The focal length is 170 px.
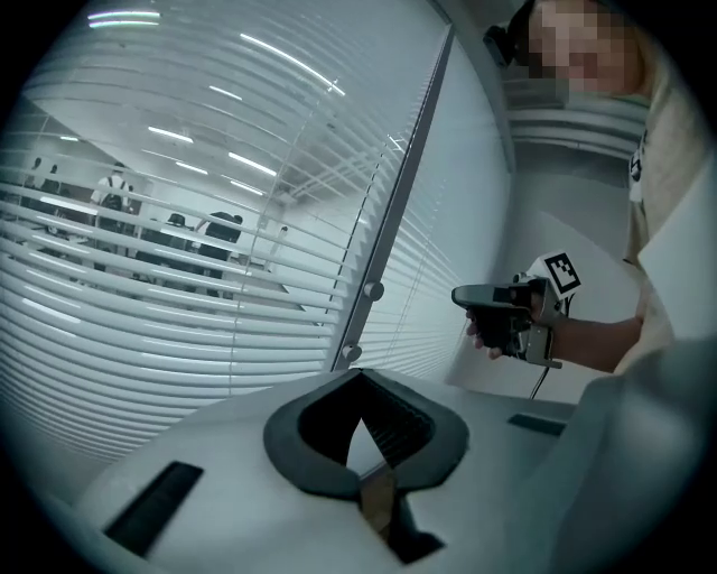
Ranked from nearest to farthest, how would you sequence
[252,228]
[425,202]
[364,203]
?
[252,228], [364,203], [425,202]

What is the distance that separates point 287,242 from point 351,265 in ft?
0.34

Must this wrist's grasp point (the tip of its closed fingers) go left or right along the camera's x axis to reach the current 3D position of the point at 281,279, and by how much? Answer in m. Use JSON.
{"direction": "left", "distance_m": 0.109}

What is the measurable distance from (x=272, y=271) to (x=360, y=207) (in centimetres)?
15.8

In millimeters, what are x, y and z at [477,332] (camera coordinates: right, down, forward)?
(176, 68, 220)

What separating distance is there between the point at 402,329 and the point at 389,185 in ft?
1.10

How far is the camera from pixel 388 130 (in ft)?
0.74

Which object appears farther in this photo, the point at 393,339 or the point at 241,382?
the point at 393,339

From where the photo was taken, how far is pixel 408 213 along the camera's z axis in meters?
0.33

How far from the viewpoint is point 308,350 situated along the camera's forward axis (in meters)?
0.25

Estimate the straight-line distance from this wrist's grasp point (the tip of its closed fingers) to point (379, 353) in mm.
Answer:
304

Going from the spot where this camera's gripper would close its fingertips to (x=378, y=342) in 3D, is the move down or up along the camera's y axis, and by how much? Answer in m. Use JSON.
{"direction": "down", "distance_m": 0.072}

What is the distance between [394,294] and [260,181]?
0.31m

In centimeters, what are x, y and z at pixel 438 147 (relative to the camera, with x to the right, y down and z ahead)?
(19.7, -35.4, 33.2)

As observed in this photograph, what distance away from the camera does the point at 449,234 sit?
46.1cm

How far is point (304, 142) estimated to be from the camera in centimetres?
16.9

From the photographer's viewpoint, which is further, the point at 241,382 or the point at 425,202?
the point at 425,202

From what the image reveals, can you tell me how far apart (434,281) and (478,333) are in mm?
270

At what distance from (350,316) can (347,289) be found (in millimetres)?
44

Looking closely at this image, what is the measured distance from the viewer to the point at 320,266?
23.6cm

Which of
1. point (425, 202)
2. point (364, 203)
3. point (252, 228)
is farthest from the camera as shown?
point (425, 202)

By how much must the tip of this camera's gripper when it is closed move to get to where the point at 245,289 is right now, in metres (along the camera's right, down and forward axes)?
(-0.145, -0.050, 0.069)

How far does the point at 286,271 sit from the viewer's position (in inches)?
8.13

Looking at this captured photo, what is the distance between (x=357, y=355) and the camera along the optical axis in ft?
0.94

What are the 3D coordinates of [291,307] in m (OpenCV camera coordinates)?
(-0.097, 0.029, 0.228)

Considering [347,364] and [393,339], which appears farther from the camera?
[393,339]

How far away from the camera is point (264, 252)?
0.603ft
